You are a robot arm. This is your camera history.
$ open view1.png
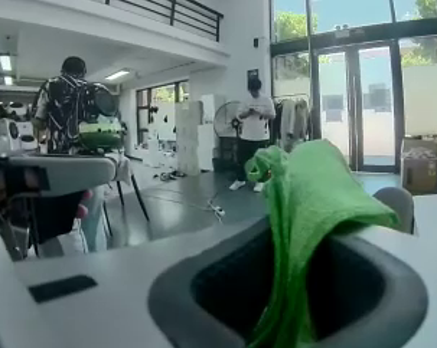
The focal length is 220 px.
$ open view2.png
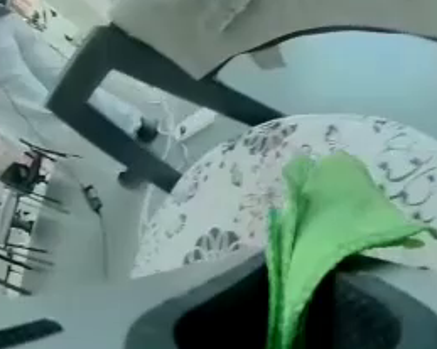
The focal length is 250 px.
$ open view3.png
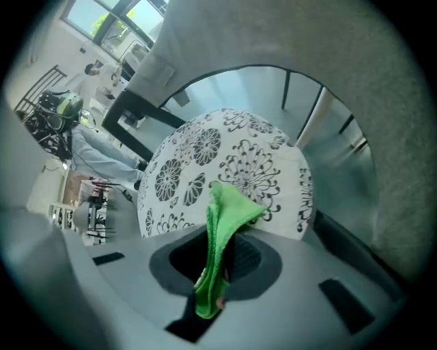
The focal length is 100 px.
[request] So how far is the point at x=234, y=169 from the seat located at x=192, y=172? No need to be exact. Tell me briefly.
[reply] Straight line: 0.1 meters.
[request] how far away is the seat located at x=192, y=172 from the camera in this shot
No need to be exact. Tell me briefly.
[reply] It's 0.2 meters away.
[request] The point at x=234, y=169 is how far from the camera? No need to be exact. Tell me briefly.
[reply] 0.2 meters.
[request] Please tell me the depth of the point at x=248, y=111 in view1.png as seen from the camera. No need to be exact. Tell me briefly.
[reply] Looks like 3.0 meters.
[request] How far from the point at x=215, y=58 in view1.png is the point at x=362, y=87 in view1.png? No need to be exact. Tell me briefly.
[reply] Close to 3.0 meters.
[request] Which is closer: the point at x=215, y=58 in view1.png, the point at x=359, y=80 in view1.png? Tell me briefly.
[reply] The closer one is the point at x=359, y=80 in view1.png.
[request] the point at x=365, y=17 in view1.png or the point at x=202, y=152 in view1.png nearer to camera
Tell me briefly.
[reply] It's the point at x=365, y=17 in view1.png.
